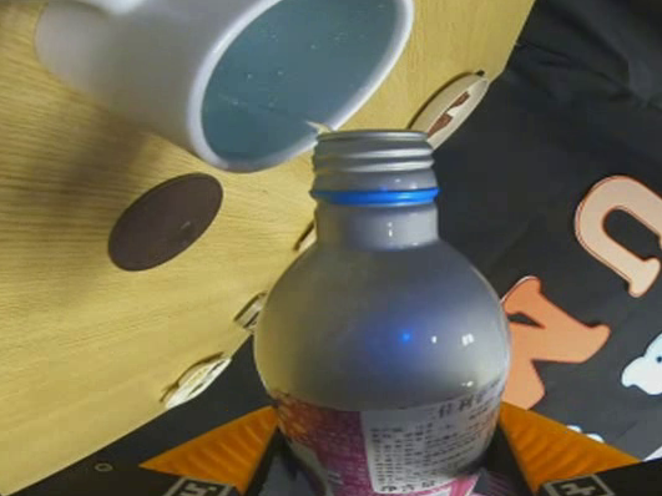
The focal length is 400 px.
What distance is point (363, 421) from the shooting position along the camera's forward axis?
87 mm

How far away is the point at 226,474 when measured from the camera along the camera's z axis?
0.297 feet

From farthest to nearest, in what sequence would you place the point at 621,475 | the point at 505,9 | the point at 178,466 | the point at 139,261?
the point at 505,9, the point at 139,261, the point at 178,466, the point at 621,475

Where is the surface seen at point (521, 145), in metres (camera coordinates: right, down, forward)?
(0.433, -0.275, 0.822)

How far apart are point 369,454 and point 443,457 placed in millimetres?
21

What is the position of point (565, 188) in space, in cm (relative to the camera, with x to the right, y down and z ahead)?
(52.8, -15.7, 79.2)

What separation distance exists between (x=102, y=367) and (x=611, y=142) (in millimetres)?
1092

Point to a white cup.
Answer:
[218,49]

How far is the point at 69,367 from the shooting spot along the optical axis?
0.295 m

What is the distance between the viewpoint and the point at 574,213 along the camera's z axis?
0.785 meters

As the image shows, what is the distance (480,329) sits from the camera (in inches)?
3.54

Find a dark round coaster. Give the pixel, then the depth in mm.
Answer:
(165, 221), 304 mm

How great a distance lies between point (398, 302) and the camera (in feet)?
0.288

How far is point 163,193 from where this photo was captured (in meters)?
0.280

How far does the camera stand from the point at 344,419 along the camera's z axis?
88mm

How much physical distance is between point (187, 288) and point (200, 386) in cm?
32.3

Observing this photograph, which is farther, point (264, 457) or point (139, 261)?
point (139, 261)

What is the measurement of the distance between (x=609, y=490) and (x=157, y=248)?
1.116ft

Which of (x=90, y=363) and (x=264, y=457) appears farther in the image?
(x=90, y=363)

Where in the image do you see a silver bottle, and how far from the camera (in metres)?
[380, 329], 0.086 metres
